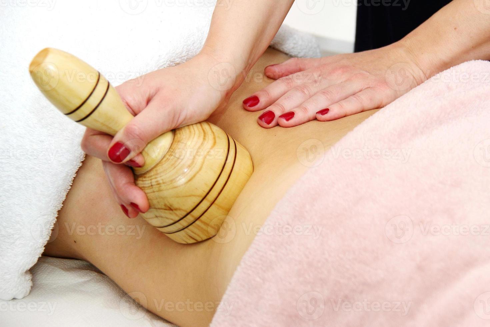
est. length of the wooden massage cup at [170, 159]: 8 in
